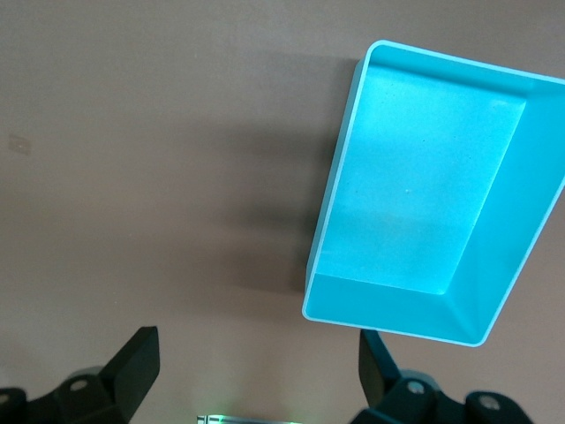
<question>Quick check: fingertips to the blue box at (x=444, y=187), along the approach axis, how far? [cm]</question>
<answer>30.8 cm</answer>
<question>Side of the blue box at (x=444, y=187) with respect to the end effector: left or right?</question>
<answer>right</answer>
